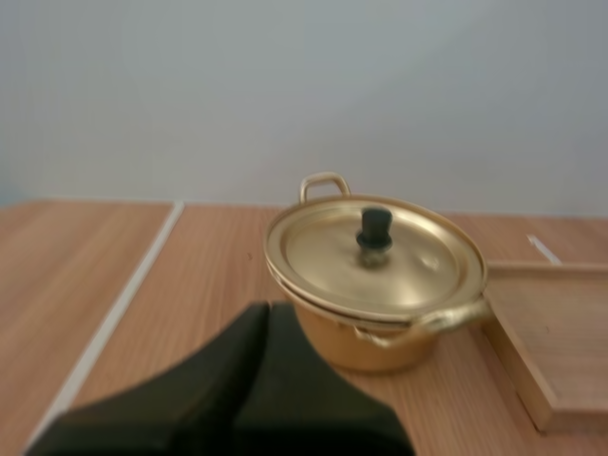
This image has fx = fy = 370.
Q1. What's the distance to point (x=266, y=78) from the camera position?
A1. 41.5 centimetres

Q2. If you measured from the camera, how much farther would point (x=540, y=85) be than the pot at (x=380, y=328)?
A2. 20.0 centimetres

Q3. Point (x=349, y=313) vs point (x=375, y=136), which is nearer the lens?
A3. Point (x=349, y=313)

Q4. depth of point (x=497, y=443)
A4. 23.3 centimetres

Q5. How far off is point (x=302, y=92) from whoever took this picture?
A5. 42.4 centimetres

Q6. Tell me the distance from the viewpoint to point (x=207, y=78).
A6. 41.5 centimetres

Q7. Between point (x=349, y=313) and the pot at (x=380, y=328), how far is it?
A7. 2.0 centimetres

